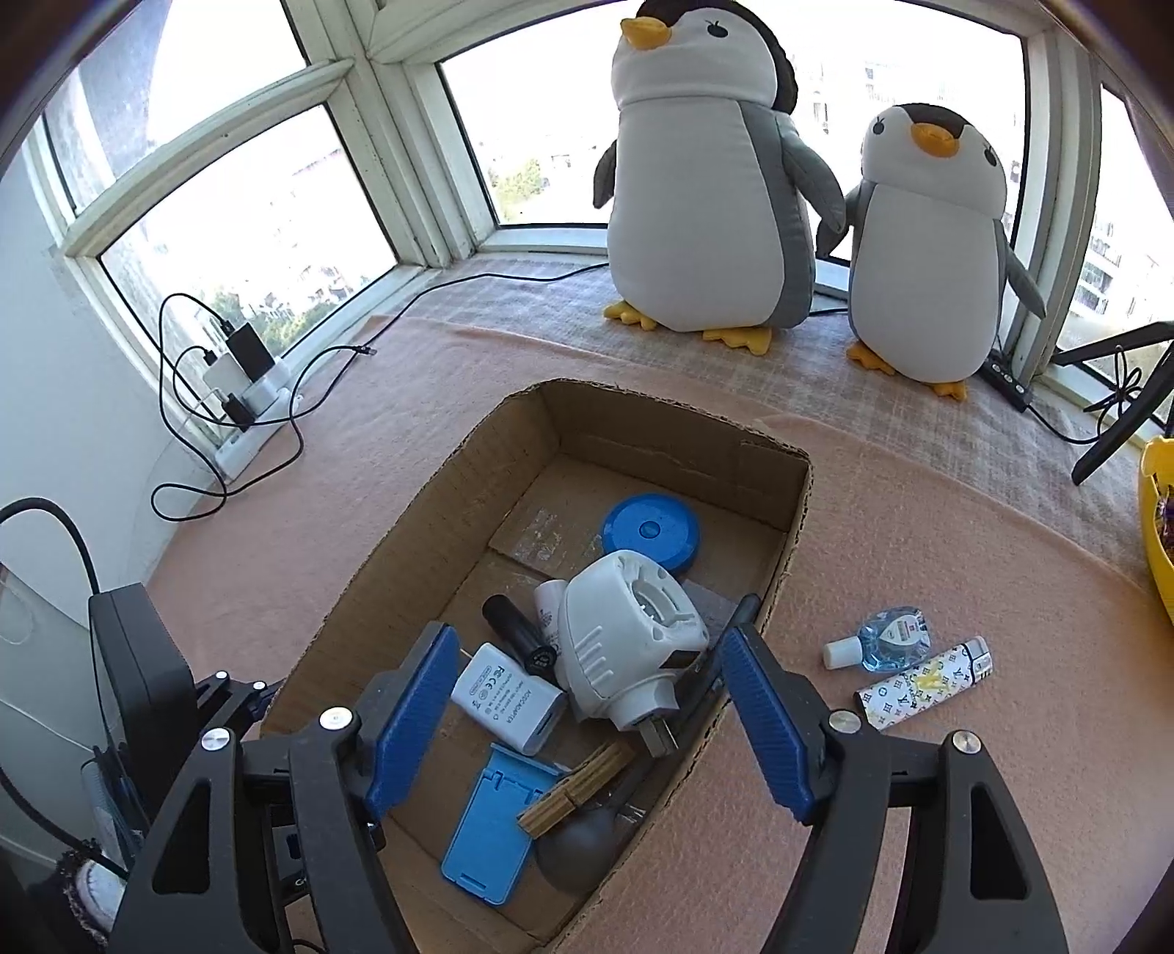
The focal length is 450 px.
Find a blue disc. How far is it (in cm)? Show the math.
Pixel: (654, 525)
Edge pixels: (607, 515), (697, 542)
Size in the image = √((697 - 607)² + (542 - 515)²) = 94 px
Actual size ≈ 4.9 cm
Distance from the camera = focal length × actual size / size in the image = 450 × 4.9 / 94 = 23.5 cm
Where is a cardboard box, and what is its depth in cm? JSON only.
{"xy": [511, 514], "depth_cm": 26.9}
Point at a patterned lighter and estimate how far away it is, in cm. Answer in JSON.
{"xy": [886, 704], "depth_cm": 15.8}
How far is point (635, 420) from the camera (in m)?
0.24
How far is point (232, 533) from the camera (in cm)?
34.8
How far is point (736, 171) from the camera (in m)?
0.23
